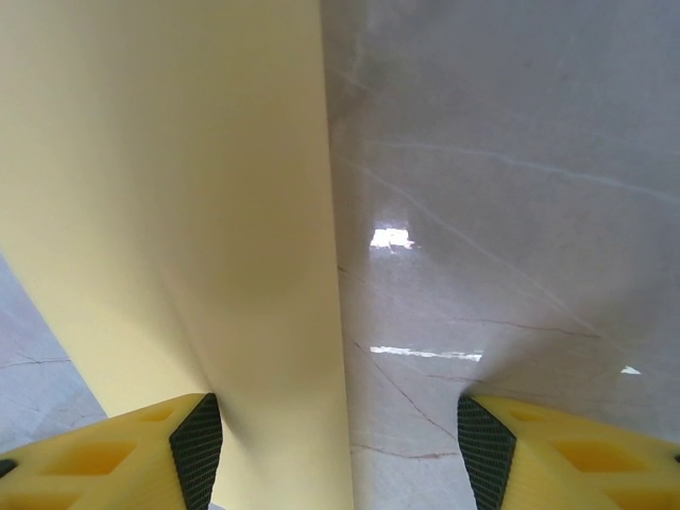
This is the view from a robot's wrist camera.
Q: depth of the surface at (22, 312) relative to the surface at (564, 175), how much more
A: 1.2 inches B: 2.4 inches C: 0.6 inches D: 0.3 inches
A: B
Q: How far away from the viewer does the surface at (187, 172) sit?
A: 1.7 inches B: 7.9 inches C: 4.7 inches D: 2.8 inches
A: D
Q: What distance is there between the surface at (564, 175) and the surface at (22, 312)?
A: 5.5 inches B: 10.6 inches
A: A
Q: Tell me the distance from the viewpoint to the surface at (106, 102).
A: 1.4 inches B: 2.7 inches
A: B
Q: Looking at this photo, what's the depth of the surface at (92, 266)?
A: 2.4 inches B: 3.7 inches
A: B
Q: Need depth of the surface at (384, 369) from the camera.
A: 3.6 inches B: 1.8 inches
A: A
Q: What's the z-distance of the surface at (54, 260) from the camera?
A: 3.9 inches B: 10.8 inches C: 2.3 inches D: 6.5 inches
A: A
